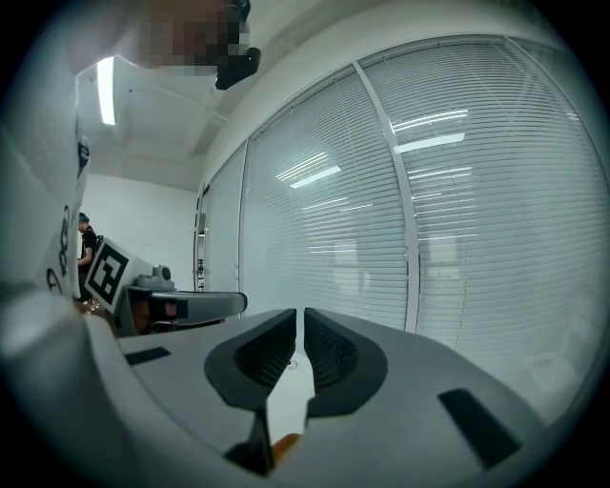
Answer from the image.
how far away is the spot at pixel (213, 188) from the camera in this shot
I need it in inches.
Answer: Estimated at 65.7 inches.
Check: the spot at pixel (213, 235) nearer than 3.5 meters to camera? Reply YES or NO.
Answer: YES
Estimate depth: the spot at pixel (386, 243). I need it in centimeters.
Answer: Roughly 43.9 centimeters.
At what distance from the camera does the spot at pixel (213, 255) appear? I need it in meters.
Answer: Looks like 1.469 meters.
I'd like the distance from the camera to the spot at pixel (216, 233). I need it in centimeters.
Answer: Maybe 142.6 centimeters.
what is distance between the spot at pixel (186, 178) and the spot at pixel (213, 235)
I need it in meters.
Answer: 1.920 meters
